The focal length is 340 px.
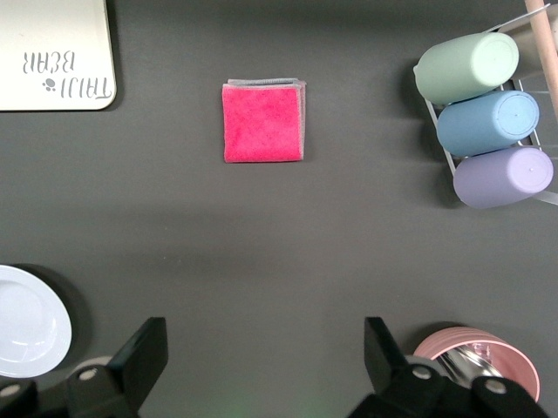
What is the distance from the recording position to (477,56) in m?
0.339

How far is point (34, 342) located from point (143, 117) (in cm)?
46.3

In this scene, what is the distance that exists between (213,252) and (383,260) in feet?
0.942

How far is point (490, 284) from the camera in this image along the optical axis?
0.571m

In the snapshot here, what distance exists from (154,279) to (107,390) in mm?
526

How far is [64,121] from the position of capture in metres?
0.529

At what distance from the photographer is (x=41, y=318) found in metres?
0.601

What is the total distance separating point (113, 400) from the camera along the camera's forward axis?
0.285 ft

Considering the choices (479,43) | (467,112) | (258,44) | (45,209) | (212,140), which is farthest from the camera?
(45,209)

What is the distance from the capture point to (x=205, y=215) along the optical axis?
0.558 meters

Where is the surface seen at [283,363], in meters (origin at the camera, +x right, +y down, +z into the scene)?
(0.004, 0.284, 0.622)

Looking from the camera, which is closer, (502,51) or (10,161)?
(502,51)

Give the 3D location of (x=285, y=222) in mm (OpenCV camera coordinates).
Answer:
(6, 20, 556)

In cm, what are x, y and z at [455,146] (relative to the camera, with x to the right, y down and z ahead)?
(22.2, -8.1, 42.8)

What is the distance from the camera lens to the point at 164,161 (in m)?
0.538

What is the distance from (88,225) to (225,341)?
314 mm

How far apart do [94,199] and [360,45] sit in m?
0.485

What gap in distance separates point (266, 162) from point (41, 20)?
0.391 m

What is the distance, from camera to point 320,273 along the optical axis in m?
0.576

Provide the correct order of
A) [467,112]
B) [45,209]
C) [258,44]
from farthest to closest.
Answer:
[45,209] > [258,44] > [467,112]

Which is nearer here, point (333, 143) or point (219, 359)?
point (333, 143)

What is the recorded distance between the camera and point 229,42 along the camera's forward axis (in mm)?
492
